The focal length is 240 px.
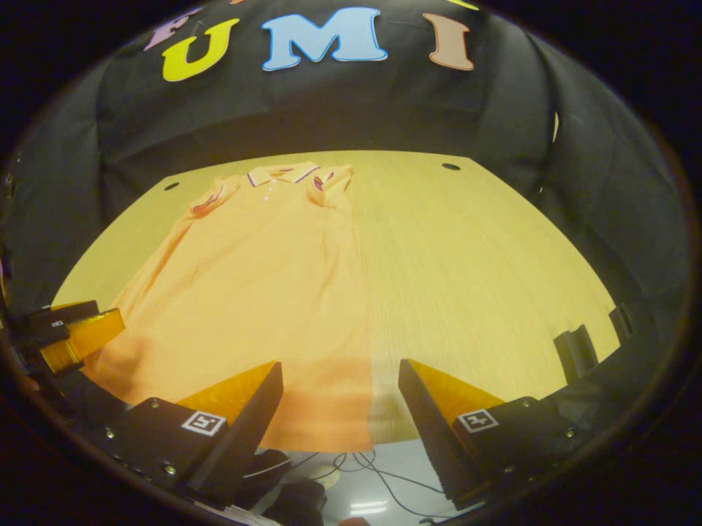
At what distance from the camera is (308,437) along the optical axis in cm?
14.2

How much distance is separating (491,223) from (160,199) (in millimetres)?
816

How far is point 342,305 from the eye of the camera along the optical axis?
0.248m

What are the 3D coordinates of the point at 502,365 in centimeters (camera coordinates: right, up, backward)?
(16.5, -12.2, -18.7)

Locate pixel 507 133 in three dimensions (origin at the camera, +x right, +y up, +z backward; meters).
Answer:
(0.525, 0.489, -0.519)

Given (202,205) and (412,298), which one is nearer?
(412,298)

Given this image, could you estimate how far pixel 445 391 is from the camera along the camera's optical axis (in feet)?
0.324

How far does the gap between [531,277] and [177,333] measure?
19.21 inches

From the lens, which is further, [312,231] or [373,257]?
[312,231]

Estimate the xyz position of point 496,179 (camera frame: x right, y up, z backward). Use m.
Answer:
(0.423, 0.275, -0.536)

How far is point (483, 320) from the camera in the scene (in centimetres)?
23.1

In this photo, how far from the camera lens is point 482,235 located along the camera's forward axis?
1.125 feet

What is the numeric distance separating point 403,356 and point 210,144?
85.2cm

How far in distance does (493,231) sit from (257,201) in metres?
0.442

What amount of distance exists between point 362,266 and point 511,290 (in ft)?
0.688

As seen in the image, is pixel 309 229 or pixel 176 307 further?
pixel 309 229

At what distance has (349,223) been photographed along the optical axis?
353 millimetres

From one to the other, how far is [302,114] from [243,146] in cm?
22.6

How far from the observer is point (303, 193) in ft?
1.404

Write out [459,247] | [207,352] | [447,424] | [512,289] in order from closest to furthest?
[447,424]
[207,352]
[512,289]
[459,247]

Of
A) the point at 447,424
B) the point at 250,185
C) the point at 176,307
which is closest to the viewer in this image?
the point at 447,424

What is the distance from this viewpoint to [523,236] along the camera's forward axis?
1.132ft

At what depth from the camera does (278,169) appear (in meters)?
0.532
